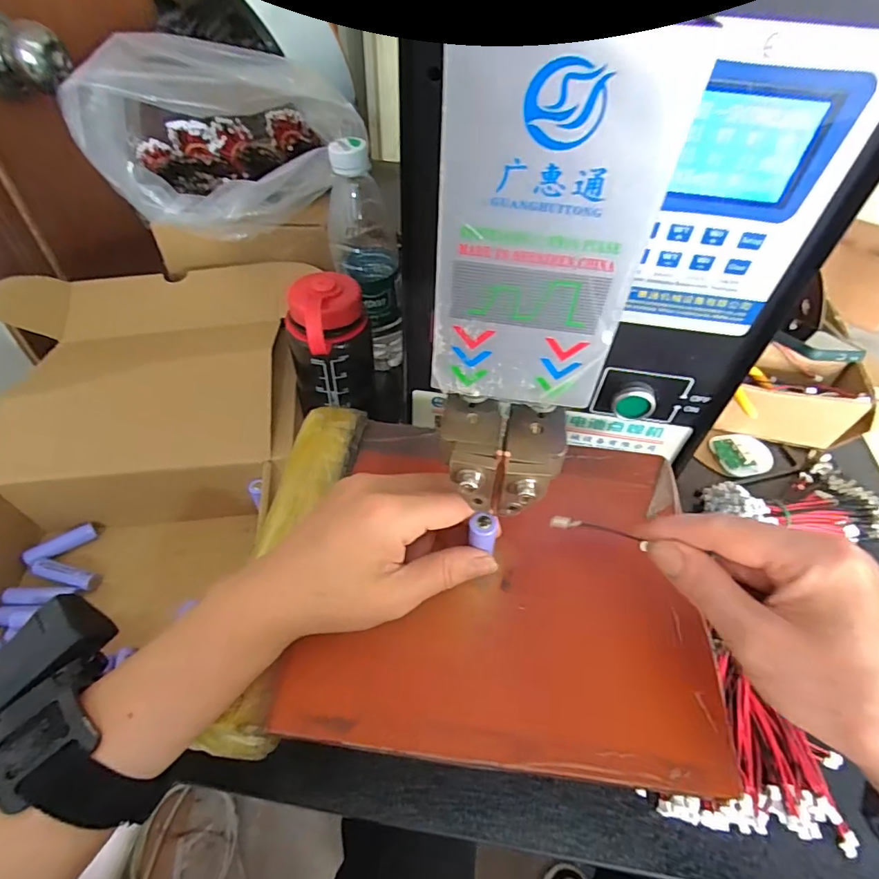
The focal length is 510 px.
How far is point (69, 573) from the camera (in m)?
0.377
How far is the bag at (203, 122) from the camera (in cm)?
46.8
